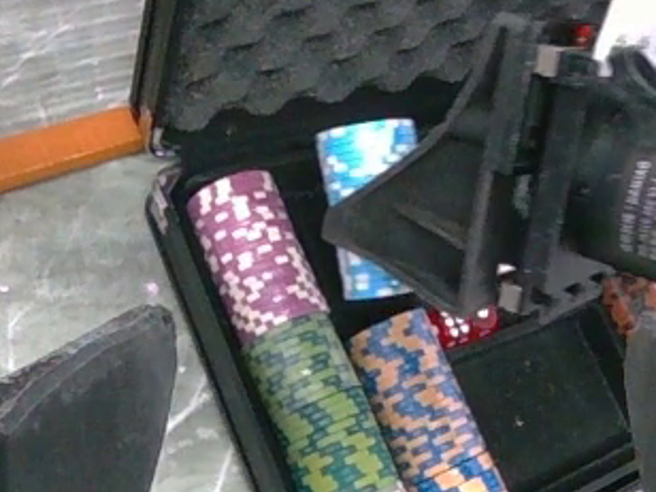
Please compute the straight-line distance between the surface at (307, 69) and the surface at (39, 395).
31.5 cm
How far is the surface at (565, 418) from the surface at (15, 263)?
26.3 cm
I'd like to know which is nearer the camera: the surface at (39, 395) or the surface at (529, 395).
the surface at (39, 395)
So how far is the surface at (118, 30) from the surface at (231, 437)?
20.3 cm
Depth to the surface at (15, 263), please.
39.7 cm
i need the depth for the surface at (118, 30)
45.6 cm
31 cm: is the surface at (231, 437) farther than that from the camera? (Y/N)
Y
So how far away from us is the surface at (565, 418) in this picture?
44.8 cm
